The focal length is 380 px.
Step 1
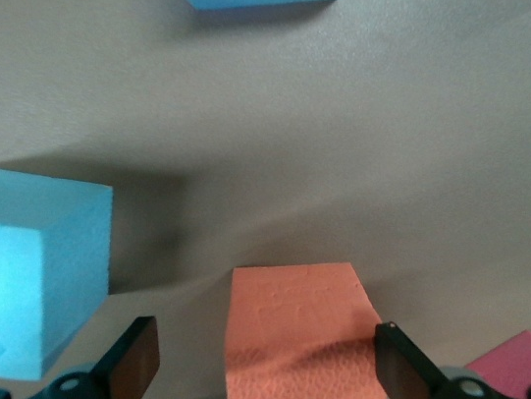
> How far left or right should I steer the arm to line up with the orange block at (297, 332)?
Looks like 1.2 cm right.
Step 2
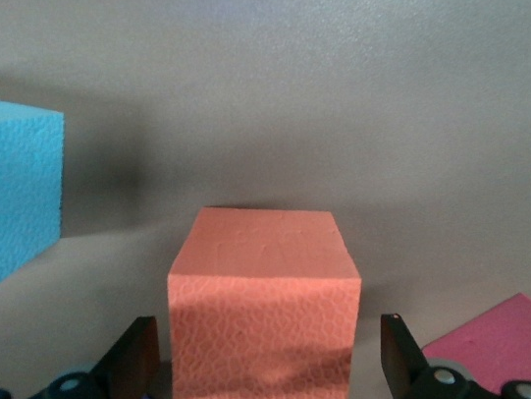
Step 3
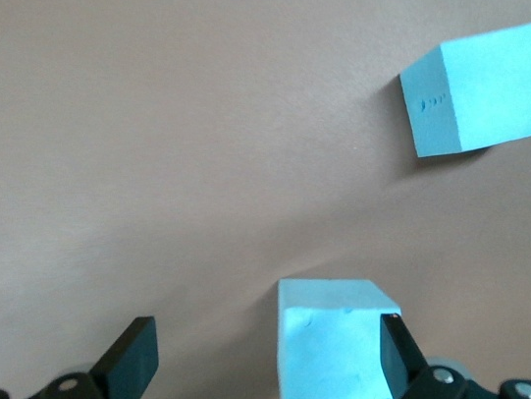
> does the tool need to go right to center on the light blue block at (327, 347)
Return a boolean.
true
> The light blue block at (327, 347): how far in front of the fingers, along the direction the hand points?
The light blue block at (327, 347) is 3.0 cm ahead.
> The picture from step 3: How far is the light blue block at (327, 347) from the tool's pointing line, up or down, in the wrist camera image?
3.0 cm down in the wrist view.
